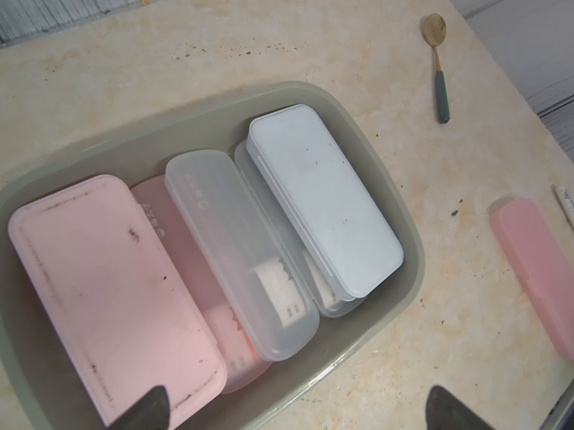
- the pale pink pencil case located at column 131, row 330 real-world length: 200mm
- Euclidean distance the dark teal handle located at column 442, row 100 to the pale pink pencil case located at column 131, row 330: 489mm
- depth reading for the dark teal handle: 399mm
